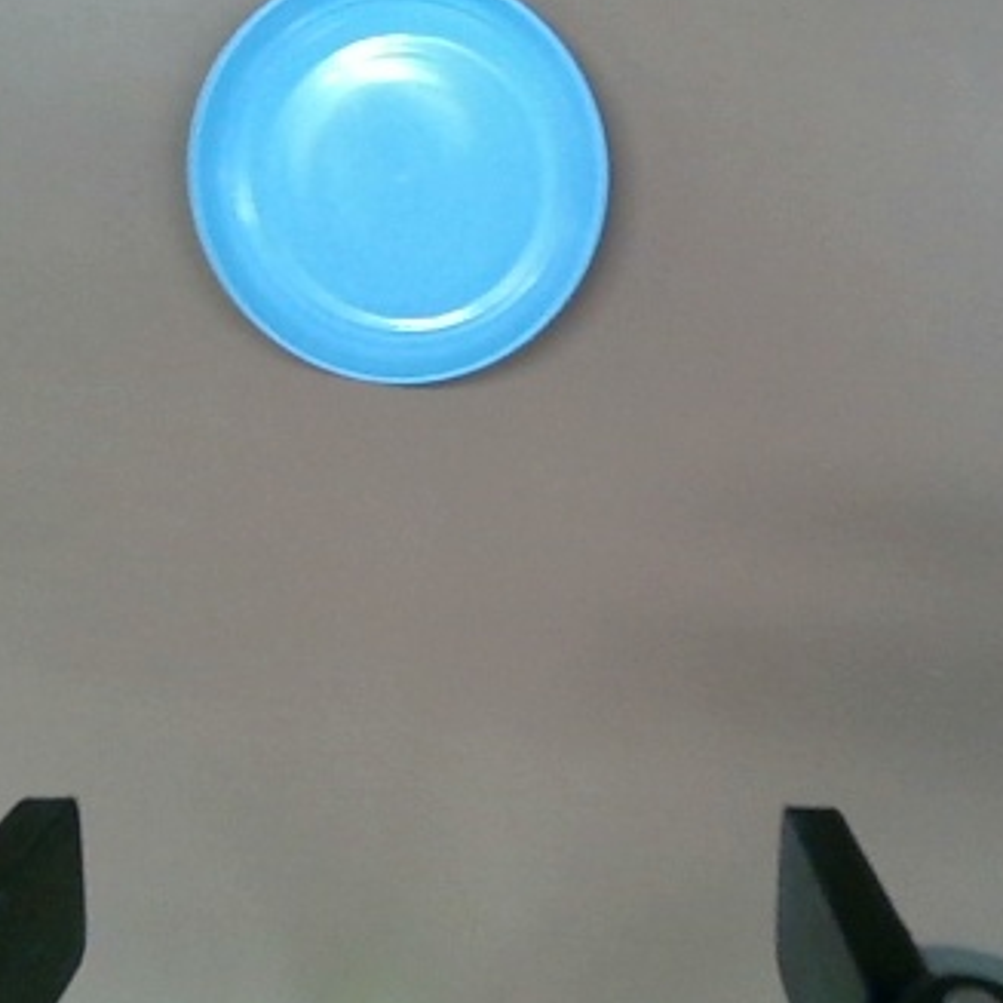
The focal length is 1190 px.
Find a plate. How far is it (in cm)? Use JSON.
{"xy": [400, 145], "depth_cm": 57.0}
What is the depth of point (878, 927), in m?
0.118
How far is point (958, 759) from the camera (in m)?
0.634
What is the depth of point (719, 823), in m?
0.647
